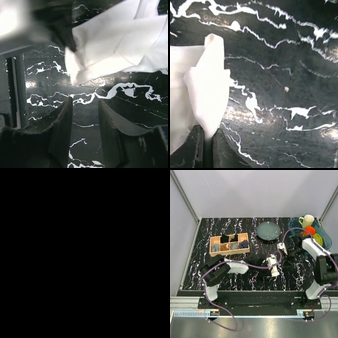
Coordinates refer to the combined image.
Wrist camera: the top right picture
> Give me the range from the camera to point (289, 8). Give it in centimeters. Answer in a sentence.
Point (289, 8) is at a depth of 18.9 cm.
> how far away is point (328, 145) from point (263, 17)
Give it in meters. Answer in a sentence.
The direct distance between point (263, 17) and point (328, 145) works out to 0.110 m.
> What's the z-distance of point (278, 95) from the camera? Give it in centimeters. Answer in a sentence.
Point (278, 95) has a depth from the camera of 17.6 cm.
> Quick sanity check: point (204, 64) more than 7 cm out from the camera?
Yes
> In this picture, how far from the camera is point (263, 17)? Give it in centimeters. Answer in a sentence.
The camera is separated from point (263, 17) by 17.9 cm.
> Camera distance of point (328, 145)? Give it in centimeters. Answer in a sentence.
Looking through the camera, point (328, 145) is about 18.8 cm away.
